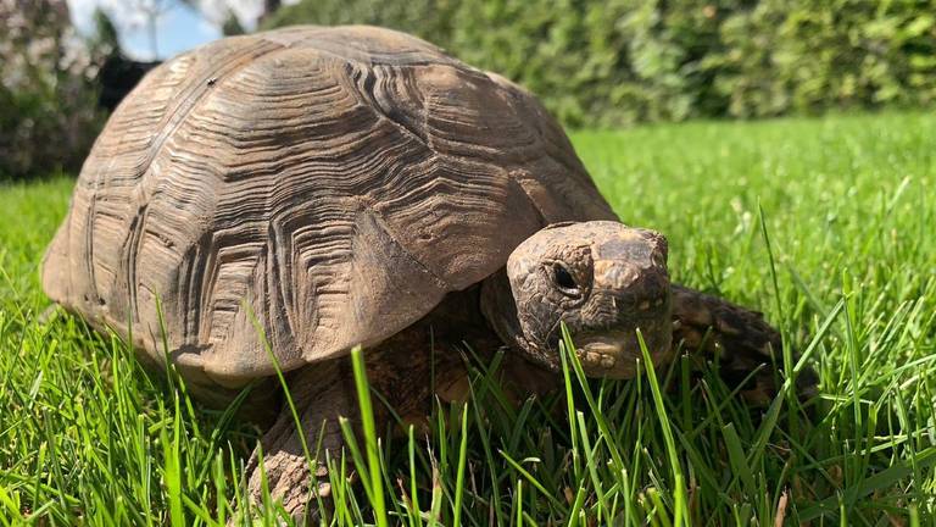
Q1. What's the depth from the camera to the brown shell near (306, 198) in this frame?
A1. About 27.5 centimetres from the camera.

